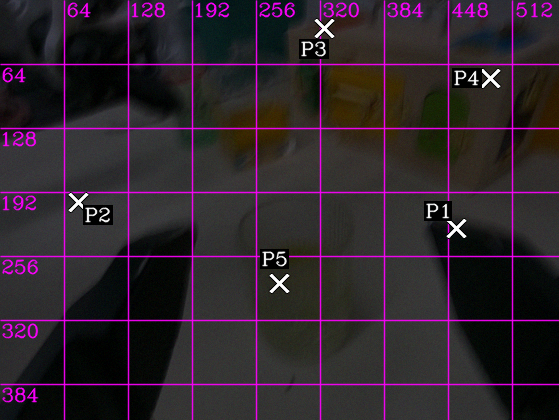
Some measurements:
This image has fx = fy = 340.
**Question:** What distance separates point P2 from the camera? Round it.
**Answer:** ~0.42 m.

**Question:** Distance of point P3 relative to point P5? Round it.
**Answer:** ~0.40 m.

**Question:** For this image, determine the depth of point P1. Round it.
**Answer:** ~0.09 m.

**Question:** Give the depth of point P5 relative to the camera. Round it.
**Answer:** ~0.19 m.

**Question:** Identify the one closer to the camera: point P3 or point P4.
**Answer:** Point P4.

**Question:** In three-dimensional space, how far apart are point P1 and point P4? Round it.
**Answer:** ~0.28 m.

